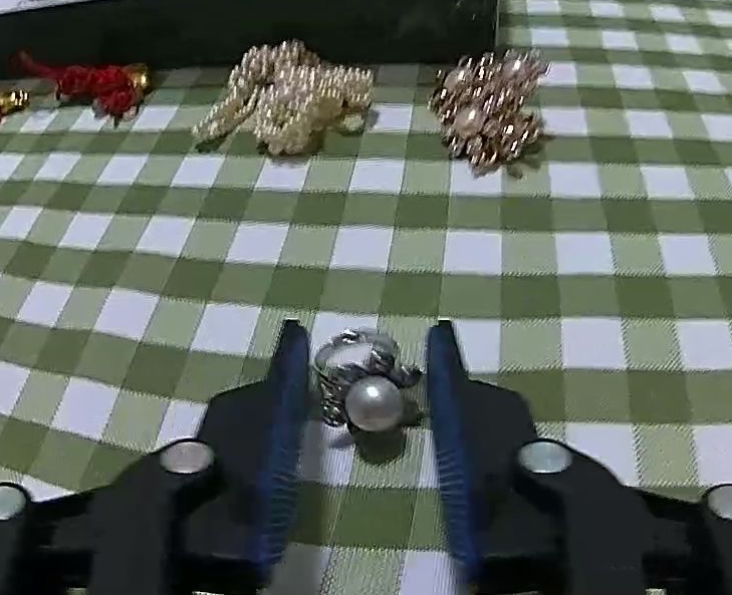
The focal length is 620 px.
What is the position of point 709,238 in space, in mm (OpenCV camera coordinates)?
(93, -13, 150)

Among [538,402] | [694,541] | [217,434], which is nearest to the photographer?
[694,541]

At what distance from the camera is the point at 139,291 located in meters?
0.16

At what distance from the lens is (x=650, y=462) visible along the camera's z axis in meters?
0.12

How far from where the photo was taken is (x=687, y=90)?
0.631ft

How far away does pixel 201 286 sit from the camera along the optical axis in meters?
0.16

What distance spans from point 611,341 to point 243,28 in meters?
0.17

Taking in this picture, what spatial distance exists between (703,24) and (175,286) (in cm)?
23.7

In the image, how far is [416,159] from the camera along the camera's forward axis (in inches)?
7.18

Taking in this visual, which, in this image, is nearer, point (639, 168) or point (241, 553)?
point (241, 553)

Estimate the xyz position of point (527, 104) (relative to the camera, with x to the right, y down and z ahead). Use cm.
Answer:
(5.4, -6.3, 19.4)

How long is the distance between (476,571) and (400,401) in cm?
5.0

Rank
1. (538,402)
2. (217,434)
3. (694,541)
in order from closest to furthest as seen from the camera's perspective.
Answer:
(694,541), (217,434), (538,402)

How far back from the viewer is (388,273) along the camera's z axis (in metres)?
0.15

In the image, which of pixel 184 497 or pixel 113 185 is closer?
pixel 184 497

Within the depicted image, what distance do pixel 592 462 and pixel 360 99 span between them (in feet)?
0.47

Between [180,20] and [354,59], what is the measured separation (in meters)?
0.07

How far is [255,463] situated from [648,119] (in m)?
0.17

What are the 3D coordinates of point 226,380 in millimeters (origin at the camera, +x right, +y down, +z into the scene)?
(-32, 20, 140)

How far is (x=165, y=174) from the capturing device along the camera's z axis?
189 millimetres

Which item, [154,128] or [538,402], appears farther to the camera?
[154,128]

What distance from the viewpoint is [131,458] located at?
0.13m

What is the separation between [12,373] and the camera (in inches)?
5.67
